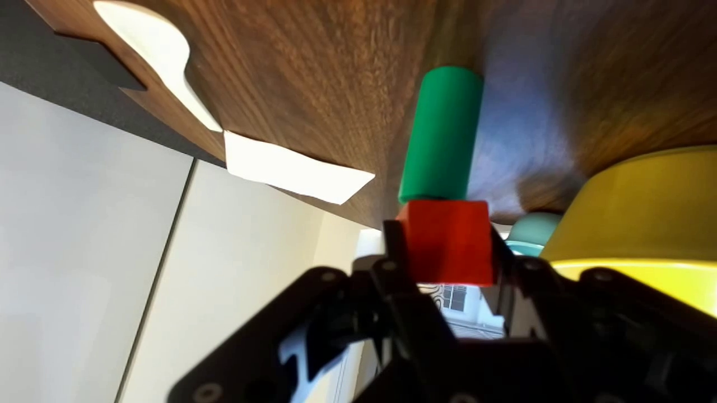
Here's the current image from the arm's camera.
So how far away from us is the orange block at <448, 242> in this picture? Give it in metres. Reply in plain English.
The orange block at <448, 242> has a depth from the camera of 0.143 metres.
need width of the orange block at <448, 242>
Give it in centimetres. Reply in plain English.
The orange block at <448, 242> is approximately 3.0 centimetres in width.
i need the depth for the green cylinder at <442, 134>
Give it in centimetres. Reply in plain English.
The estimated depth of the green cylinder at <442, 134> from the camera is 17.4 centimetres.
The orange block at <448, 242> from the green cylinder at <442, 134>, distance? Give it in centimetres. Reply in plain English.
The direct distance between the orange block at <448, 242> and the green cylinder at <442, 134> works out to 5.3 centimetres.
